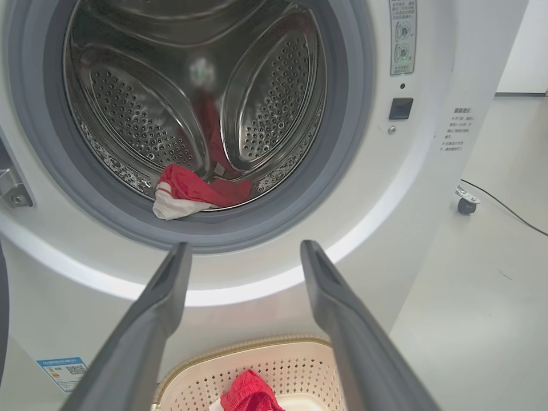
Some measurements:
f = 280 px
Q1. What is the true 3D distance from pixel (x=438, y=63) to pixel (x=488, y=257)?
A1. about 94.0 centimetres

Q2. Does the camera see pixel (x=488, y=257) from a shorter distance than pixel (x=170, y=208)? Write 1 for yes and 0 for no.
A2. 0

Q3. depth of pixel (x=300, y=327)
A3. about 44.2 centimetres

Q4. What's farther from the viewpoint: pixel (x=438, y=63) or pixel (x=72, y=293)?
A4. pixel (x=72, y=293)

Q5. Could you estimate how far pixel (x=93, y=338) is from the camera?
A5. about 37.1 centimetres

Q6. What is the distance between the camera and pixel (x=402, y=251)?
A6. about 38.3 centimetres

